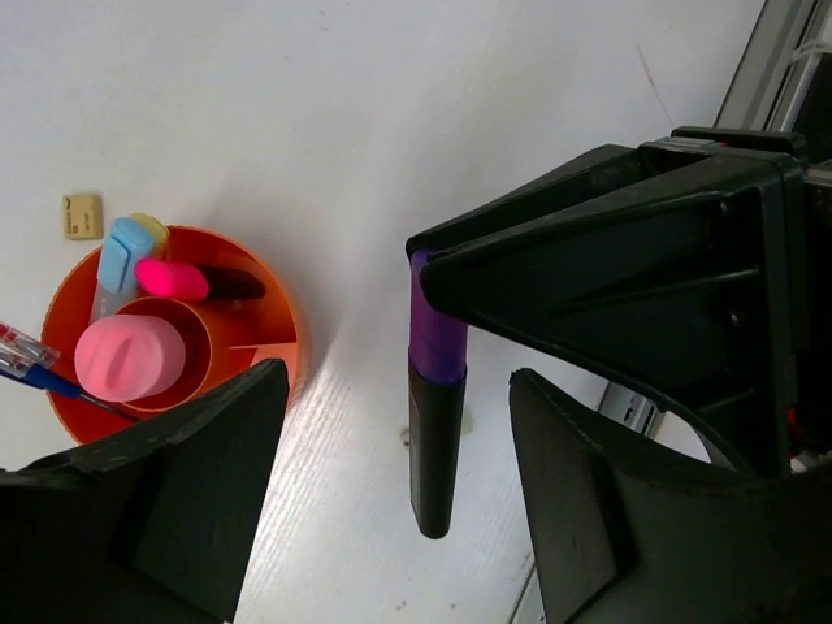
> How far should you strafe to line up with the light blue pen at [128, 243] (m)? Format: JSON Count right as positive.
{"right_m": -0.142}
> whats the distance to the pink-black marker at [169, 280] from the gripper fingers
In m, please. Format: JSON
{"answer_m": 0.168}
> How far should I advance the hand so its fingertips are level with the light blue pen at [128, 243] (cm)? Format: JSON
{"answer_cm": 10.9}
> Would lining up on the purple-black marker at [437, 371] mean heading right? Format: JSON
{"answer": true}
